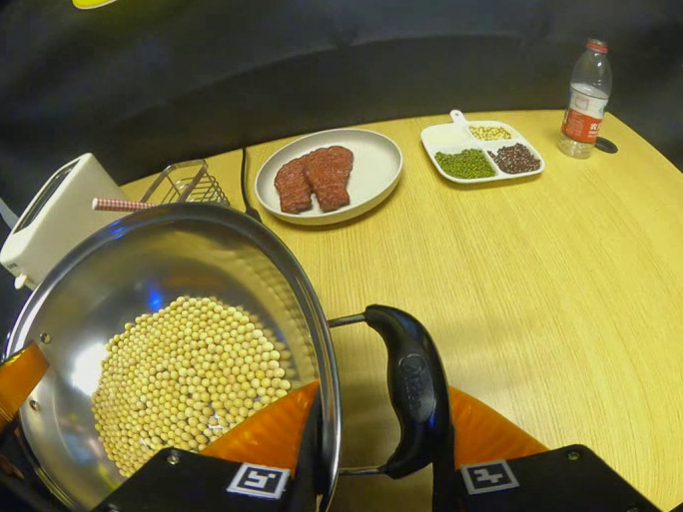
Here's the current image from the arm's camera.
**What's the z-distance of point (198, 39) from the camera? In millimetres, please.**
~344 millimetres

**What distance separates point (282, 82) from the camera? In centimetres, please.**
~44.2 centimetres

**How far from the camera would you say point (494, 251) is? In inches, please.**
~12.4 inches

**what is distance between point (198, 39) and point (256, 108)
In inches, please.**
~7.1 inches

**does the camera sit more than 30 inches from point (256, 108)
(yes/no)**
No

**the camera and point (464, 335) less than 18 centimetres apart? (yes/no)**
No

